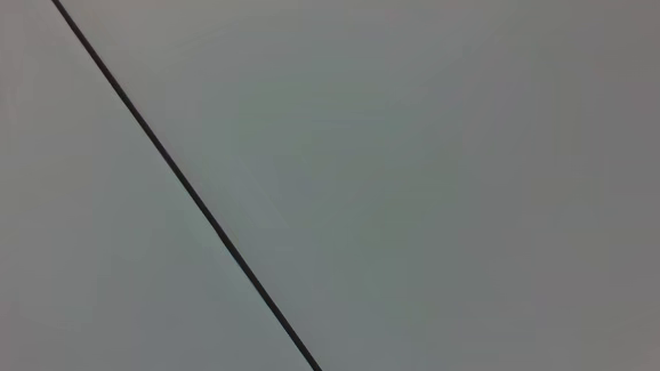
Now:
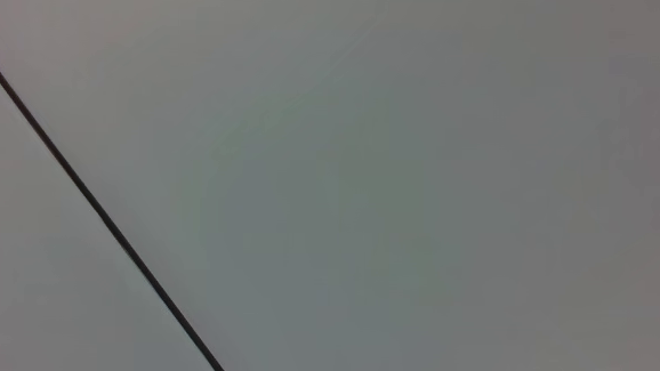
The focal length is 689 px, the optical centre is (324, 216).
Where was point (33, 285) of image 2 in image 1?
[156, 293]
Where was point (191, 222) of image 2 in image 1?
[298, 237]
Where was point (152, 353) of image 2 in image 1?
[261, 359]
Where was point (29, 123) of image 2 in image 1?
[153, 145]
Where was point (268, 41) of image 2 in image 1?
[372, 67]
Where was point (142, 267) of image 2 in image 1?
[252, 278]
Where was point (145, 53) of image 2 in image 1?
[257, 79]
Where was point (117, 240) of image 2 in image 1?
[230, 252]
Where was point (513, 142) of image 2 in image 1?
[614, 163]
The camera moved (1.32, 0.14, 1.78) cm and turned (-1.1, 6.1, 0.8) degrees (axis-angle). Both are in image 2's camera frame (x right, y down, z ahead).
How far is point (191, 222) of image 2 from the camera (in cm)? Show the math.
Match in image 1: (298, 237)
Lens distortion: small
With the camera's turn undone = (298, 237) rotated by (1.1, -6.1, -0.8) degrees = (224, 225)
Disparity in x = 224 − 191 = 33 px
Pixels from centre = 224 − 324 = -100 px
Depth = (focal length × move right − pixels from centre × move ahead) / disparity = (689 × 1.32 − (-100) × 1.78) / 33 = (909.48 − (-178)) / 33 = 1087.48 / 33 = 33.0 cm
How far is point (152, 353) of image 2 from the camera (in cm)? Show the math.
Match in image 1: (261, 359)
Lens distortion: small
With the camera's turn undone = (261, 359) rotated by (1.1, -6.1, -0.8) degrees = (188, 349)
Disparity in x = 188 − 152 = 36 px
Pixels from centre = 188 − 324 = -136 px
Depth = (focal length × move right − pixels from centre × move ahead) / disparity = (689 × 1.32 − (-136) × 1.78) / 36 = (909.48 − (-242.08)) / 36 = 1151.56 / 36 = 32.0 cm
